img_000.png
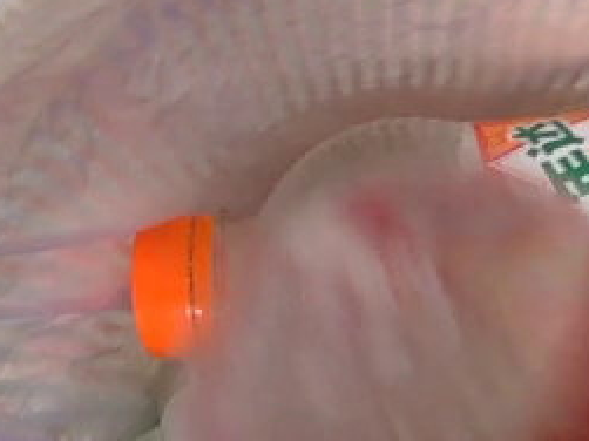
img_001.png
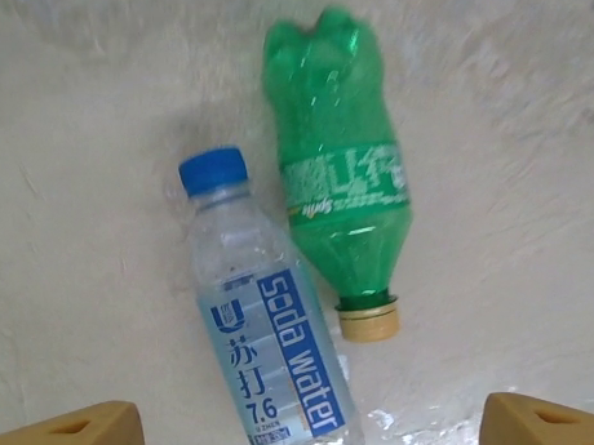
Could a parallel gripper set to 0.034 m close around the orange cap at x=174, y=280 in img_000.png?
yep
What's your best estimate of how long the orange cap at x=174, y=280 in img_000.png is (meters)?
0.028 m
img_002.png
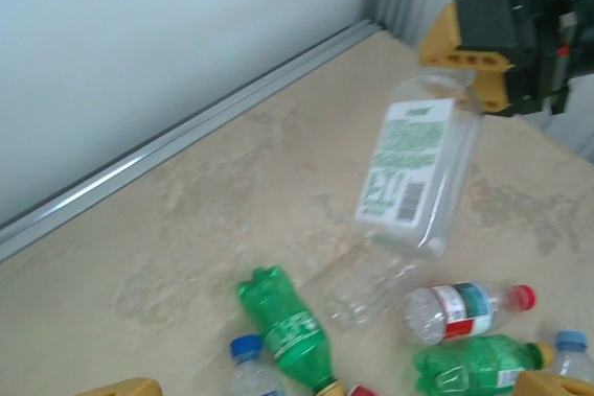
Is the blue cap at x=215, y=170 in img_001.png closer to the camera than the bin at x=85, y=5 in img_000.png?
nope
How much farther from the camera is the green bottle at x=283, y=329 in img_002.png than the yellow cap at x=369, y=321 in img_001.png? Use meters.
0.162 m
